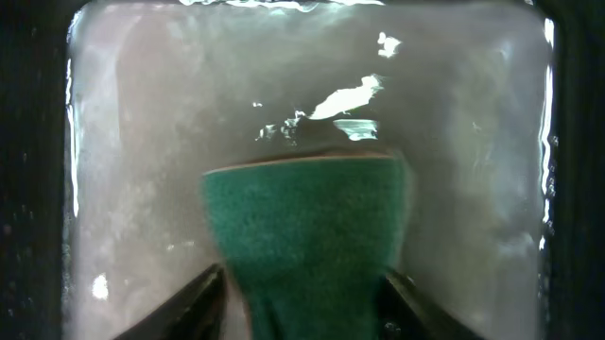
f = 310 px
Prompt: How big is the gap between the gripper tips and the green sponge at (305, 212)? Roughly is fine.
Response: Something like 1 inch.

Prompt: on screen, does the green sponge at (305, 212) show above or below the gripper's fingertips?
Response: The green sponge at (305, 212) appears above the gripper's fingertips in the photo.

